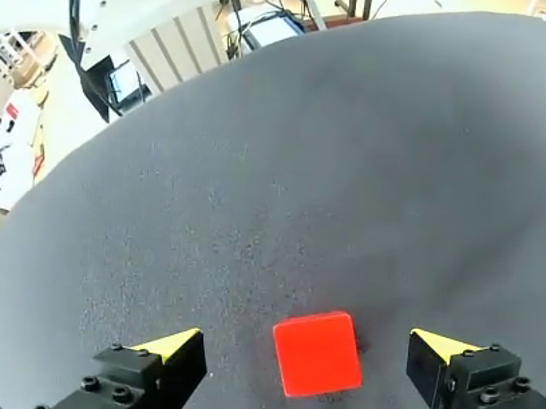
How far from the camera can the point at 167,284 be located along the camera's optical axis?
0.469 ft

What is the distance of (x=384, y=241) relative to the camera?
134mm

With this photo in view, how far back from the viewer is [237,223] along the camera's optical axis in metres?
0.148

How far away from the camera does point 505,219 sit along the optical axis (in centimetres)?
12.6

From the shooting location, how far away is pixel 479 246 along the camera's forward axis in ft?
0.407

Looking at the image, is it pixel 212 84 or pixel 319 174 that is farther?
pixel 212 84

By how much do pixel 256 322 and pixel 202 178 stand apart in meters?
0.085

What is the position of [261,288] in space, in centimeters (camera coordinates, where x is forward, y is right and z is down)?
(13.5, -0.6, 4.1)

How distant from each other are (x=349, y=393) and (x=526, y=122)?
0.747ft

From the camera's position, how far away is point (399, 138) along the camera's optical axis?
15.3 cm

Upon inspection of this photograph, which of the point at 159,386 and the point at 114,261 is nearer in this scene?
the point at 159,386

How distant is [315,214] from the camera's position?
0.144 metres

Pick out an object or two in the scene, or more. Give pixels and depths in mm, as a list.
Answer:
- loose red cube [317, 354]: 93 mm

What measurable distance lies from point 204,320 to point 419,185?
13.7 centimetres

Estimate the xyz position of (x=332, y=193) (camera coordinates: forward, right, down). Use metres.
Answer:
(0.147, 0.031, -0.006)

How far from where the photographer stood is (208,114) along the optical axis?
177 mm

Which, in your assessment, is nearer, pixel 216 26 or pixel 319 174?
pixel 319 174
